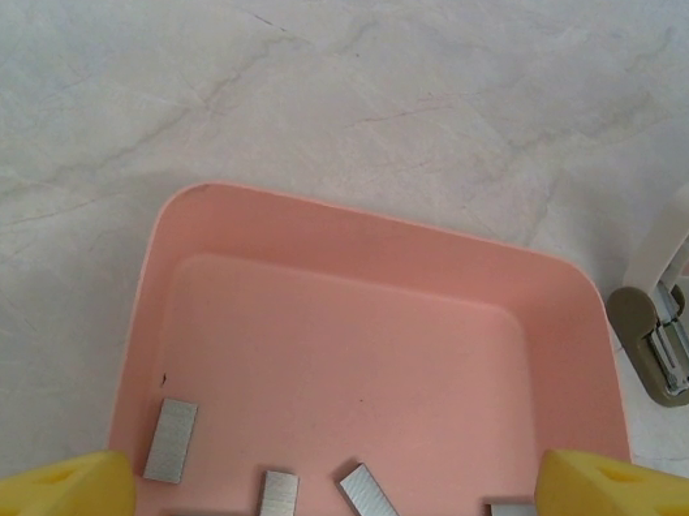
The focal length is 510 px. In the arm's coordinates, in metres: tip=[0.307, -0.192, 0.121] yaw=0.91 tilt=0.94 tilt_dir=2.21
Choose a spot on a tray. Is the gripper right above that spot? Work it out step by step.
Tray: at (352, 224)
Spot straight below the gripper: (235, 500)
Offset right in the image ≈ 0.029 m
Offset up in the image ≈ 0.095 m
Image right, in the arm's axes = (cos(yaw), sin(yaw)) = (cos(0.91), sin(0.91)) = (0.614, 0.790)
Image up, in the arm's axes = (-sin(yaw), cos(yaw)) = (-0.790, 0.614)
Move = offset right × image right + offset up × image up = 0.029 × (0.614, 0.790) + 0.095 × (-0.790, 0.614) = (-0.057, 0.081) m
New position = tip + move = (0.307, -0.192) + (-0.057, 0.081) = (0.250, -0.111) m
Distance to move = √((-0.057)² + 0.081²) = 0.099 m
Lined up (within 0.02 m)? 0.099 ≥ 0.02, so no
